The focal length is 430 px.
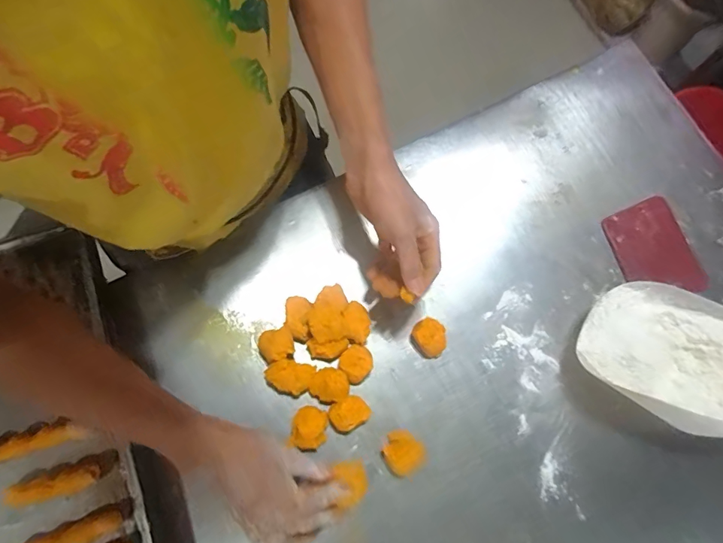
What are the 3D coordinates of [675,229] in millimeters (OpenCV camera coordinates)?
(407, -55, 552)

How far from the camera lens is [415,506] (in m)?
0.461

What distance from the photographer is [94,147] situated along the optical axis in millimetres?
247

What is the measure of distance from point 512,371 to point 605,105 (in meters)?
0.399

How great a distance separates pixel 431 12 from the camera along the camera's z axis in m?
2.046

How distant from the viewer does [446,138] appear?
578mm

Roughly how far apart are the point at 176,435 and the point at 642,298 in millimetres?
503

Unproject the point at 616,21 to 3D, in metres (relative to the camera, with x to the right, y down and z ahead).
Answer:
(0.967, -0.947, 1.613)

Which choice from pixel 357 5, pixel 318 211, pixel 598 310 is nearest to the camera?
pixel 357 5

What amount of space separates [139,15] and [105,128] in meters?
0.065

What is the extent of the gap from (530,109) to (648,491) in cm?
49.3

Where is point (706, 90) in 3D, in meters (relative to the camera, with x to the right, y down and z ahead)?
(1.059, -0.556, 1.308)

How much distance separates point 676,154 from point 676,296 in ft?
0.762

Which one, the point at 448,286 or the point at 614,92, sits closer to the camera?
the point at 448,286

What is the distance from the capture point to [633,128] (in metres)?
0.596

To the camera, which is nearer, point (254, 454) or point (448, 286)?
point (254, 454)

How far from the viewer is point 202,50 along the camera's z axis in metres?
0.258

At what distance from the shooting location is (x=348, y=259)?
1.767 feet

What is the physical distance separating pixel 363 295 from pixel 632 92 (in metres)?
0.481

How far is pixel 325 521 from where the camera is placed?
0.437 meters

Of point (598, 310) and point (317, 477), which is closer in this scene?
point (317, 477)

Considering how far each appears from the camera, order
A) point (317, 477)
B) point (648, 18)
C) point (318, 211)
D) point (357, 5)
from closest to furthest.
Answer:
point (357, 5), point (317, 477), point (318, 211), point (648, 18)

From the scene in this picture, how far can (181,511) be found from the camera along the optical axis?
464 mm
